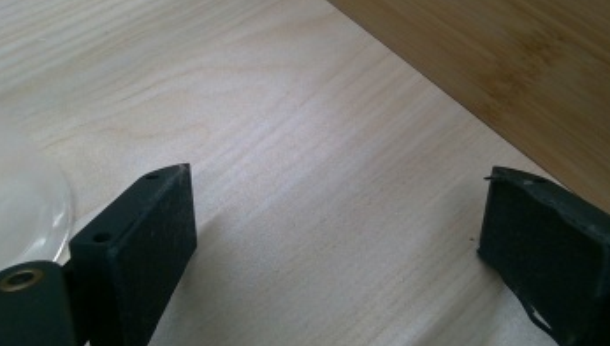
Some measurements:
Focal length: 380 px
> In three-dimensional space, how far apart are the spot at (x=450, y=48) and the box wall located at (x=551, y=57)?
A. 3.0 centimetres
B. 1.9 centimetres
A
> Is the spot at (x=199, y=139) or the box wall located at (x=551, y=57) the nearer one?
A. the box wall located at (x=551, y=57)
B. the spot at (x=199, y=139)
A
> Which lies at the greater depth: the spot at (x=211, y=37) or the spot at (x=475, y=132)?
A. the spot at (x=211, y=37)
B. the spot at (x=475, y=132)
A
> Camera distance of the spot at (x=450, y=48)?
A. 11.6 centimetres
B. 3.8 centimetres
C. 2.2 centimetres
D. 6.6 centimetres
A
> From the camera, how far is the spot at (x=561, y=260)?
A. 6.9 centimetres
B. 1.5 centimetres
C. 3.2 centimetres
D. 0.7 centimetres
A
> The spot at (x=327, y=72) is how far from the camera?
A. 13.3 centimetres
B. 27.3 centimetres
A
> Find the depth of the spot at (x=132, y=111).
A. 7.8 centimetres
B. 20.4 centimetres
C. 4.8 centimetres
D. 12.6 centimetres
D
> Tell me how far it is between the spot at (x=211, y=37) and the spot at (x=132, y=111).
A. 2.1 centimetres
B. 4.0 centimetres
B
